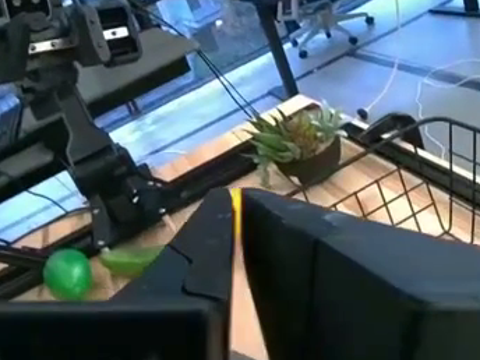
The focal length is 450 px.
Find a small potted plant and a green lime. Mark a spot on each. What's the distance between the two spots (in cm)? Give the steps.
Small potted plant: at (296, 143), depth: about 60.8 cm
Green lime: at (67, 267), depth: about 61.8 cm
Gap across the image: about 35.5 cm
Depth gap = 61.8 - 60.8 = 1.0 cm
Distance = sqrt(gap across the image^2 + depth gap^2) = sqrt(35.5^2 + 1.0^2) = 35.5 cm
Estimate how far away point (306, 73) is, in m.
3.397
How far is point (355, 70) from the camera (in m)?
3.113
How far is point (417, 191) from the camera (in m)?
0.545
